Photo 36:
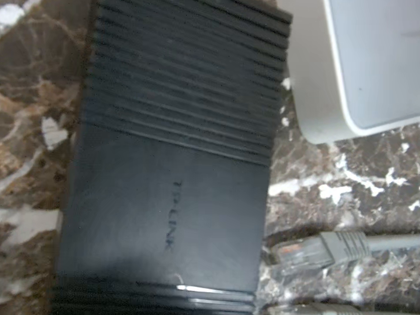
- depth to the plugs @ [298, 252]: 5.2 inches
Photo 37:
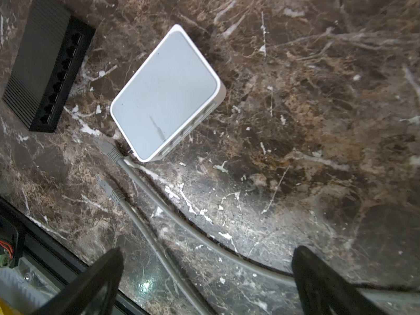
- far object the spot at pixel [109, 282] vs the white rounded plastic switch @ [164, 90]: the white rounded plastic switch @ [164, 90]
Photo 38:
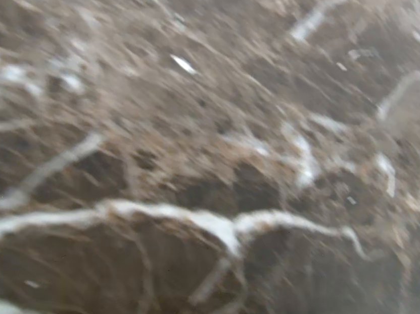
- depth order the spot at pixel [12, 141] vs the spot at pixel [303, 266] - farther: the spot at pixel [303, 266]
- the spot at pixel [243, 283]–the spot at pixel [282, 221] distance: 1.0 inches
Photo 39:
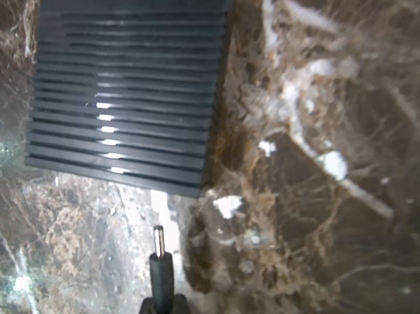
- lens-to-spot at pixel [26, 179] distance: 4.2 inches
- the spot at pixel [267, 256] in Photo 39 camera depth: 3.8 inches
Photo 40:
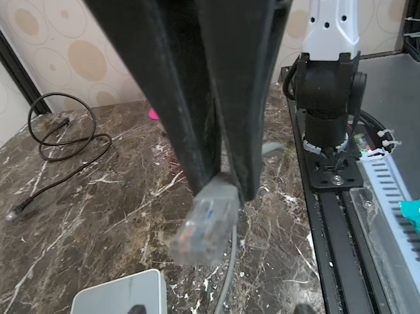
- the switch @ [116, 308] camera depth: 11.3 inches
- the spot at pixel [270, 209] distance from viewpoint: 14.4 inches
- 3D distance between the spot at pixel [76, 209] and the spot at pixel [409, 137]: 21.7 inches
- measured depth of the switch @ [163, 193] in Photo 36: 3.3 inches
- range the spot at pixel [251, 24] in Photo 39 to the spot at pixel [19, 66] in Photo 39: 4.3 inches
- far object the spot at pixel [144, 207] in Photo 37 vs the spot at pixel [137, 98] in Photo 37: the spot at pixel [144, 207] in Photo 37
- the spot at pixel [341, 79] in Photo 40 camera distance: 12.5 inches
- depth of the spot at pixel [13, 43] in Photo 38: 4.1 inches
